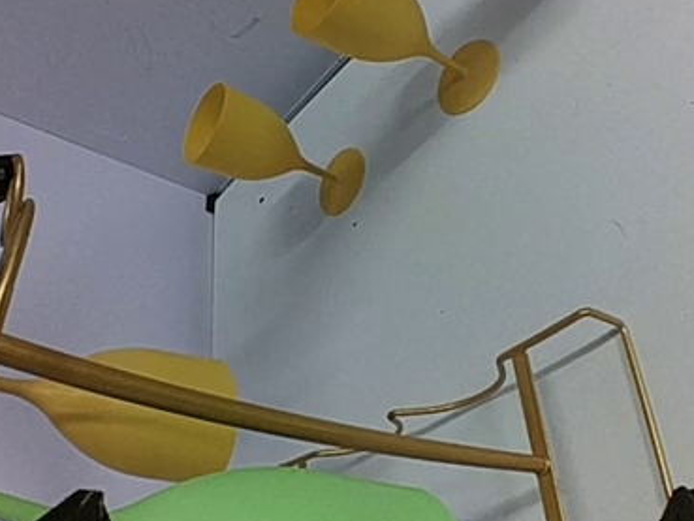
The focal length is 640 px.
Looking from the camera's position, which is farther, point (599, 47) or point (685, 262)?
point (599, 47)

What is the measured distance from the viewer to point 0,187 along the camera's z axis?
32.3cm

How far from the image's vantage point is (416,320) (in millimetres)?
526

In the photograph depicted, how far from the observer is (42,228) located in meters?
0.78

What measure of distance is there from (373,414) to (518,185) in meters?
0.23

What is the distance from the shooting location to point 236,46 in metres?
0.76

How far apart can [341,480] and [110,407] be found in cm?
13.0

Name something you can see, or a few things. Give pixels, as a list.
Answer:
- wine glass rack [279, 420]

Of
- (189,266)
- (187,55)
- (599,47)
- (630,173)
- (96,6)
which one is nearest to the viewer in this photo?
(630,173)

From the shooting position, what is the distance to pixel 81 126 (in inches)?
33.10

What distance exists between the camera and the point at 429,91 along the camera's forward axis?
0.59m

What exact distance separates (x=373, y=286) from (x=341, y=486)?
0.38 meters

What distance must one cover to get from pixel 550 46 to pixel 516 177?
115 mm

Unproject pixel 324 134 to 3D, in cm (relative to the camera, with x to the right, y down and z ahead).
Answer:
(-2.7, -14.6, 73.5)

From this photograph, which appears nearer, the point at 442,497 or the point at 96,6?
the point at 442,497

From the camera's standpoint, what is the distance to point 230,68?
2.591 feet

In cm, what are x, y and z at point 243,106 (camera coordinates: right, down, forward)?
(-9.4, -13.8, 56.2)

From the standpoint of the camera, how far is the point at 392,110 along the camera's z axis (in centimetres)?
63.7
